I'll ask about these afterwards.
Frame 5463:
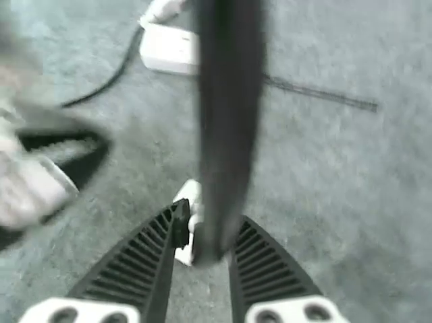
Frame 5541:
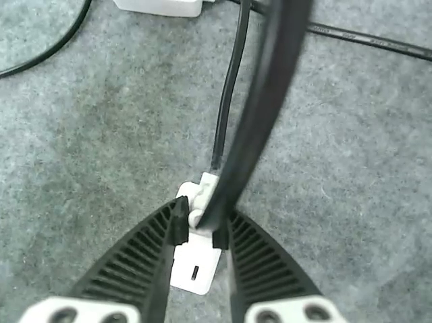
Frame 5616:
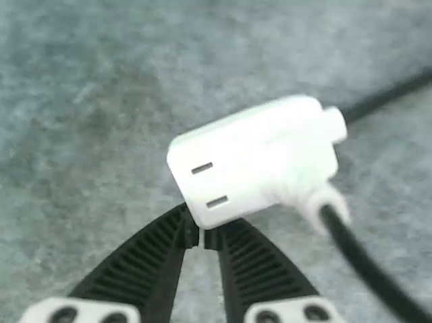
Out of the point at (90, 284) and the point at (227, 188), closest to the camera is the point at (90, 284).
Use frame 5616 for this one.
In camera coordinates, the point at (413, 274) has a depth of 5.6 in.
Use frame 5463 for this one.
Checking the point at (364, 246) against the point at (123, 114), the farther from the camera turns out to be the point at (123, 114).
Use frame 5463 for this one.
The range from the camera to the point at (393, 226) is 8.1 in.
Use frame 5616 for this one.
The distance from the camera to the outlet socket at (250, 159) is 4.0 in.
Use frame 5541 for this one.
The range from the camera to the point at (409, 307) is 6.0 in.
